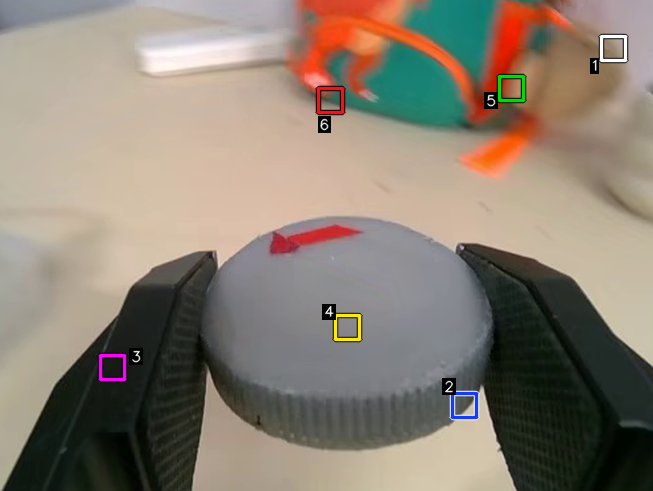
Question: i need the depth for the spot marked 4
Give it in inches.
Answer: 3.2 inches

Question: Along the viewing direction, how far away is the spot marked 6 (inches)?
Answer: 21.2 inches

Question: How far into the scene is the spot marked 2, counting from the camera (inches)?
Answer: 3.1 inches

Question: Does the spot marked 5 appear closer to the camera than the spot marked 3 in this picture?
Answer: no

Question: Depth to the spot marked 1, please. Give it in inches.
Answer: 17.2 inches

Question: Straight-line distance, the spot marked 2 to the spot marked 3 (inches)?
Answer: 2.0 inches

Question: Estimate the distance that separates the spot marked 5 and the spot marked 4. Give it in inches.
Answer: 17.8 inches

